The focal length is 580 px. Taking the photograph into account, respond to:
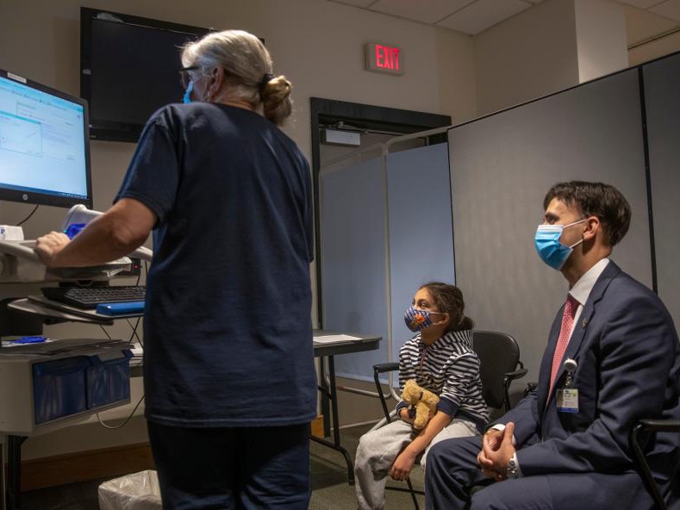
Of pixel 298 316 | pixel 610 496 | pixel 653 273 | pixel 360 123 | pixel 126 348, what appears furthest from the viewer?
pixel 360 123

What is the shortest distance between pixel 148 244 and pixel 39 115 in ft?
4.04

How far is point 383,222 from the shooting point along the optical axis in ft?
10.9

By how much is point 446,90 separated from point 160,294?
3.69m

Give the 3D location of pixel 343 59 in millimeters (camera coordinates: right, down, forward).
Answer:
(22, -1285, 3834)

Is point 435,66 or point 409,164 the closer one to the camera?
point 409,164

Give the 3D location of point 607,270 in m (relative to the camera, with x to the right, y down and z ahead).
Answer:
(0.71, 0.04, 1.56)

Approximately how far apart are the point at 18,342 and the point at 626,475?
1.84 meters

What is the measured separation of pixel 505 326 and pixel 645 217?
0.81 metres

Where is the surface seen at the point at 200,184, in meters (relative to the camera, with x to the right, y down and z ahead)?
(-0.25, -0.13, 1.05)

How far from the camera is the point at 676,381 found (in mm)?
1394

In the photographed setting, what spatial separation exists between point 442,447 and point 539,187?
1.42 meters

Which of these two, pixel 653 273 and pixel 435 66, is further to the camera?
pixel 435 66

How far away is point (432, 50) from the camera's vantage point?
14.0 ft

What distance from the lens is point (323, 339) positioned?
7.69ft

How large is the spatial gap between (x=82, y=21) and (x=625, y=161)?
2.63 m

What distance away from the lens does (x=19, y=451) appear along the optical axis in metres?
2.46

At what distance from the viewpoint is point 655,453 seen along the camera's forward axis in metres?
1.36

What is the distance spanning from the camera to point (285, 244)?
1116mm

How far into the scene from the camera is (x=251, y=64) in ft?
3.88

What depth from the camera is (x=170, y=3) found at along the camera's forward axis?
3220 mm

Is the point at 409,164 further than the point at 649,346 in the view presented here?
Yes

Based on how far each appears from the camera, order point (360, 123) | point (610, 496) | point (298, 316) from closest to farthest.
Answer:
point (298, 316) → point (610, 496) → point (360, 123)
